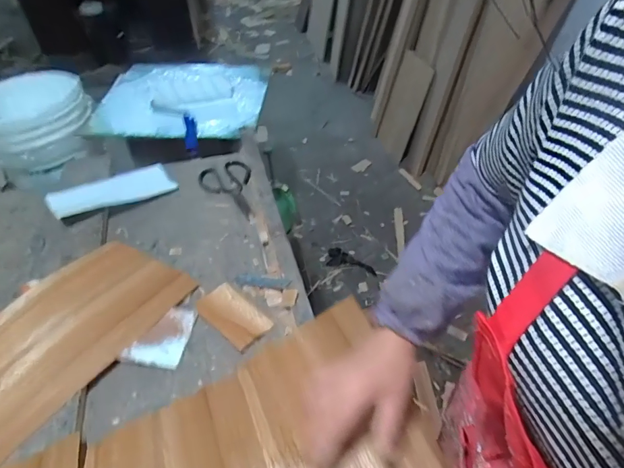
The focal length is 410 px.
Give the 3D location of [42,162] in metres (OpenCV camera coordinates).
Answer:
(-0.883, -0.235, 1.335)

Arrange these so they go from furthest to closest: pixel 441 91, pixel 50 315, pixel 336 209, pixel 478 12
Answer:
pixel 336 209, pixel 441 91, pixel 478 12, pixel 50 315

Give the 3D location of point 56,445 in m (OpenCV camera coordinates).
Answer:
(-0.306, 0.253, 0.488)

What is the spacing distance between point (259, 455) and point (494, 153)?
16.61 inches

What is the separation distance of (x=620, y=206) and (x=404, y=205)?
1.994 metres

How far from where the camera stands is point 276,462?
454 millimetres

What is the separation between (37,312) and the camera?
61.9 centimetres

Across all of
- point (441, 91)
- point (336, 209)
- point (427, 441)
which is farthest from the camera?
point (336, 209)

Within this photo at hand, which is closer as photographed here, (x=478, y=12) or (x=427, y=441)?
(x=427, y=441)

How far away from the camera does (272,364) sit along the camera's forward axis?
0.582m

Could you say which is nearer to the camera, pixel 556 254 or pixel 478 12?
pixel 556 254

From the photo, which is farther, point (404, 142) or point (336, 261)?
point (404, 142)

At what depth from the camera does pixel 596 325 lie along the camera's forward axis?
216 millimetres

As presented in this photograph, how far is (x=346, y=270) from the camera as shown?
180.8 centimetres

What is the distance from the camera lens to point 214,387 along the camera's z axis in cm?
56.6

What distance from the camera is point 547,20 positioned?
1.620 meters

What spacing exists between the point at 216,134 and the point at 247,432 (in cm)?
89.0

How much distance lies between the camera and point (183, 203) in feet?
2.761

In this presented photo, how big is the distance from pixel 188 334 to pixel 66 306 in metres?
0.198

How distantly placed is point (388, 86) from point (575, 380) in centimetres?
220.4

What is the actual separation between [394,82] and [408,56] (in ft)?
0.478

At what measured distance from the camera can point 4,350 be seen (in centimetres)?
58.9

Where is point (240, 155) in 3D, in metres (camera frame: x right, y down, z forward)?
(-0.165, -0.182, 0.942)
